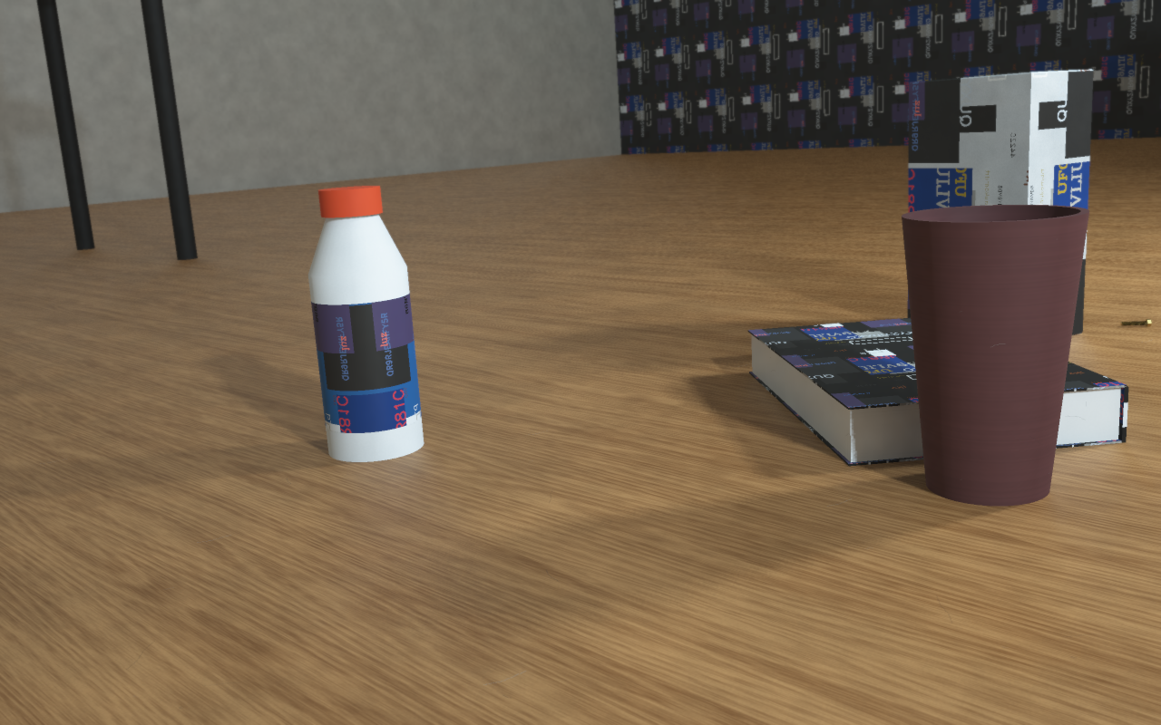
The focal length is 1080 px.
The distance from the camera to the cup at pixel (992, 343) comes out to 40.7 centimeters.
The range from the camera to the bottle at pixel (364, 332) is 52.1 centimeters.
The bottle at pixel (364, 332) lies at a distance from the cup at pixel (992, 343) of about 28.4 centimeters.
